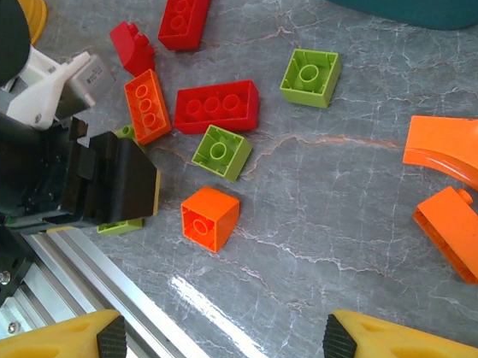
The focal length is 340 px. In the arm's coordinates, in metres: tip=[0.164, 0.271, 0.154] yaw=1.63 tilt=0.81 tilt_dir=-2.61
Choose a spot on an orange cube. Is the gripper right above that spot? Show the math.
Orange cube: at (210, 217)
Going straight down, the gripper lands at: (317, 302)
Gap right in the picture: about -0.061 m
Gap up in the picture: about 0.056 m
Picture right, in the arm's axes = (cos(yaw), sin(yaw)) = (cos(1.63), sin(1.63)) = (-0.059, 0.998)
Picture up, in the arm's axes = (-sin(yaw), cos(yaw)) = (-0.998, -0.059)
Move = gap right * picture right + gap up * picture up = -0.061 * (-0.059, 0.998) + 0.056 * (-0.998, -0.059) = (-0.052, -0.064) m
Goal = tip + move = (0.164, 0.271) + (-0.052, -0.064) = (0.112, 0.207) m
Length of the move = sqrt((-0.052)^2 + (-0.064)^2) = 0.082 m
Lined up (within 0.02 m)? 0.082 >= 0.02, so no
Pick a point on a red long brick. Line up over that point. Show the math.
Red long brick: at (215, 106)
Going straight down, the gripper lands at: (317, 302)
Gap right in the picture: about -0.064 m
Gap up in the picture: about 0.147 m
Picture right, in the arm's axes = (cos(yaw), sin(yaw)) = (cos(1.63), sin(1.63)) = (-0.059, 0.998)
Picture up, in the arm's axes = (-sin(yaw), cos(yaw)) = (-0.998, -0.059)
Move = gap right * picture right + gap up * picture up = -0.064 * (-0.059, 0.998) + 0.147 * (-0.998, -0.059) = (-0.143, -0.073) m
Goal = tip + move = (0.164, 0.271) + (-0.143, -0.073) = (0.021, 0.198) m
Length of the move = sqrt((-0.143)^2 + (-0.073)^2) = 0.161 m
Lined up before moving (within 0.02 m)? 0.161 >= 0.02, so no
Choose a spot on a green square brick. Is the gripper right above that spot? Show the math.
Green square brick: at (221, 151)
Going straight down, the gripper lands at: (317, 302)
Gap right in the picture: about -0.061 m
Gap up in the picture: about 0.109 m
Picture right, in the arm's axes = (cos(yaw), sin(yaw)) = (cos(1.63), sin(1.63)) = (-0.059, 0.998)
Picture up, in the arm's axes = (-sin(yaw), cos(yaw)) = (-0.998, -0.059)
Move = gap right * picture right + gap up * picture up = -0.061 * (-0.059, 0.998) + 0.109 * (-0.998, -0.059) = (-0.105, -0.067) m
Goal = tip + move = (0.164, 0.271) + (-0.105, -0.067) = (0.059, 0.204) m
Length of the move = sqrt((-0.105)^2 + (-0.067)^2) = 0.125 m
Lined up (within 0.02 m)? 0.125 >= 0.02, so no
